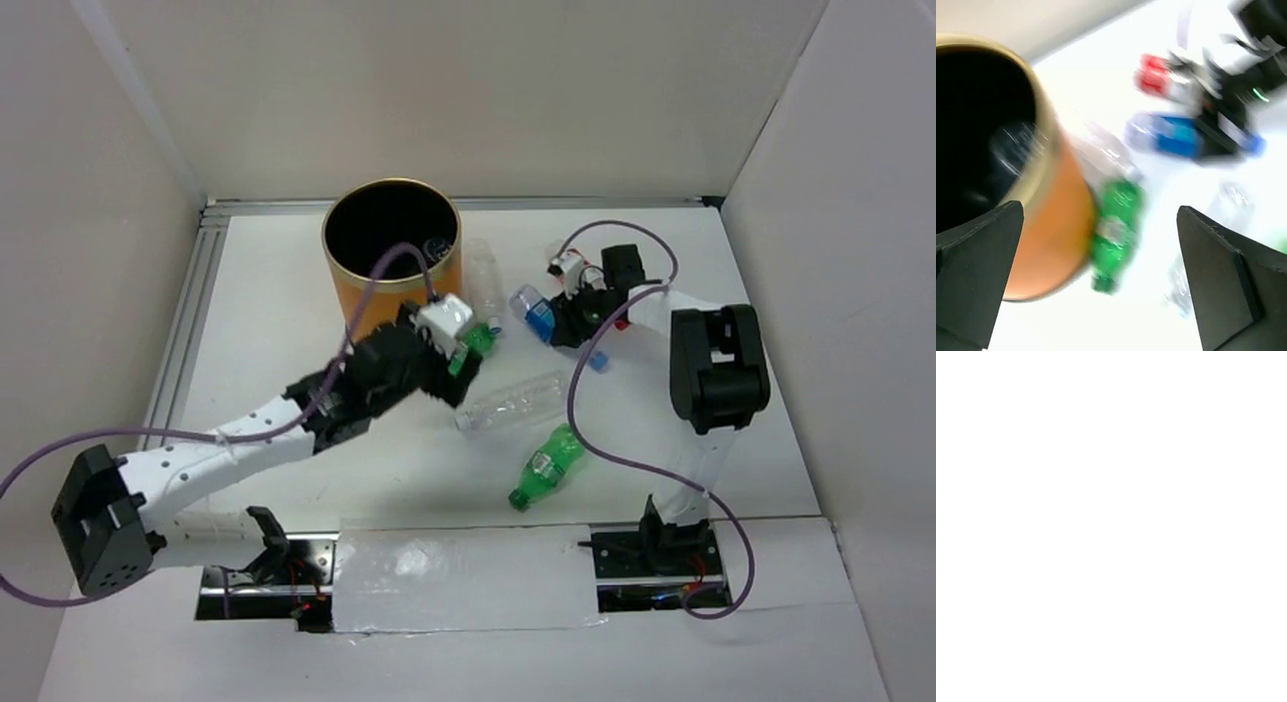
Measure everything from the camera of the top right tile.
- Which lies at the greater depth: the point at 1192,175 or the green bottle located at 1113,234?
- Looks like the point at 1192,175.
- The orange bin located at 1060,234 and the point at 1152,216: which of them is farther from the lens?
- It's the point at 1152,216.
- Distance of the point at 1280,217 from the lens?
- It's about 42.8 cm away.
